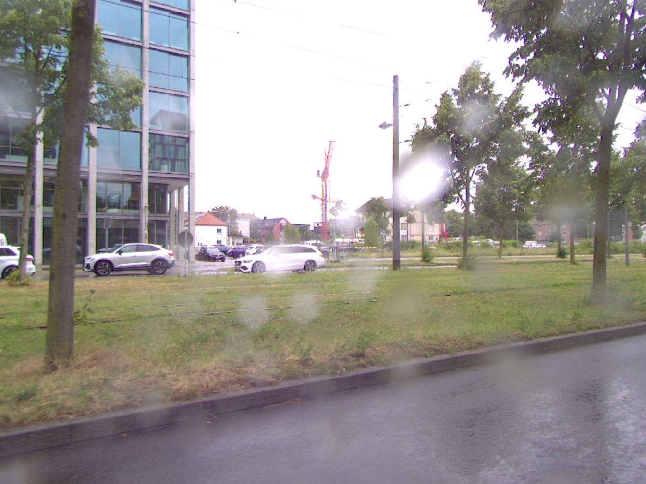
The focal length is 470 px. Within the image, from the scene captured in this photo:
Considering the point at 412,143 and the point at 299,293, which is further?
the point at 412,143

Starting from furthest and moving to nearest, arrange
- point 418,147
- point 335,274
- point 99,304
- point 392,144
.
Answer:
1. point 418,147
2. point 392,144
3. point 335,274
4. point 99,304

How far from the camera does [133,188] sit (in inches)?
1602

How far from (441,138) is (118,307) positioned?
17.3m

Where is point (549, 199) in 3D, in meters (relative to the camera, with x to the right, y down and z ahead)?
(23.10, -4.22, 50.90)

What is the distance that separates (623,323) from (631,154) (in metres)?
33.5

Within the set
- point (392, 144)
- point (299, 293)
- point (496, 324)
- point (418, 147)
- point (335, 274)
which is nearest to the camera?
point (496, 324)

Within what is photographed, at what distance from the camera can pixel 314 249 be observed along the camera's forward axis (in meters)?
24.6

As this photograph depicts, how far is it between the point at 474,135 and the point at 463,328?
2156 cm

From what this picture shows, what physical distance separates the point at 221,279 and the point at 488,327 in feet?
33.3

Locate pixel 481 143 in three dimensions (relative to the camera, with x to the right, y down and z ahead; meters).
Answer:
(8.43, -5.12, 26.21)

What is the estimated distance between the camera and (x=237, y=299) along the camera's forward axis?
10.2 metres

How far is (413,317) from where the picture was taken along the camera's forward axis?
833 centimetres

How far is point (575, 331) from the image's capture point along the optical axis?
7.14 m

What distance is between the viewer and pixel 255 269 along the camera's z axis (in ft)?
63.1

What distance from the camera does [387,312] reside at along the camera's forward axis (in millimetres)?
8847

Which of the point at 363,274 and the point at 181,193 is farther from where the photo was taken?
the point at 181,193

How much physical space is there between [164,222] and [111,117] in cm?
2757

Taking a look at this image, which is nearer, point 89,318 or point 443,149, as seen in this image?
point 89,318

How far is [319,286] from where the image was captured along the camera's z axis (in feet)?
42.2

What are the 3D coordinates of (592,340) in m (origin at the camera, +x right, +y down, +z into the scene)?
(3.84, 1.36, 7.20)

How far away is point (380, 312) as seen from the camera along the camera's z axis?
8854 mm

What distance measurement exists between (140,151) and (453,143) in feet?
84.9
